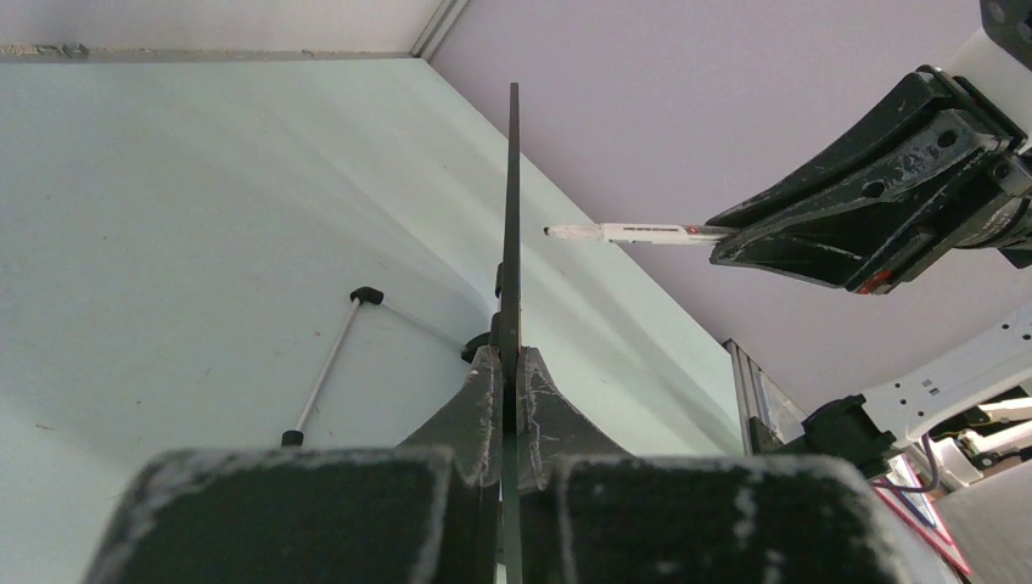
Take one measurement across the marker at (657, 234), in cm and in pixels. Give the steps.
Real size ~ 10.3 cm
Opposite edges: (544, 231), (727, 236)
Size in the image = sqrt((727 - 544)**2 + (236 - 231)**2) = 183 px
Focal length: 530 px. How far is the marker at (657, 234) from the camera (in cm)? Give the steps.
Distance = focal length * real size / size in the image = 530 * 10.3 / 183 = 29.8 cm
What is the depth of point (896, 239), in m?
0.266
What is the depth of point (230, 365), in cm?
29.8
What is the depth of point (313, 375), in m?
0.330
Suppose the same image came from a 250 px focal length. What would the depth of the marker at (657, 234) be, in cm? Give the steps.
Distance = focal length * real size / size in the image = 250 * 10.3 / 183 = 14.1 cm
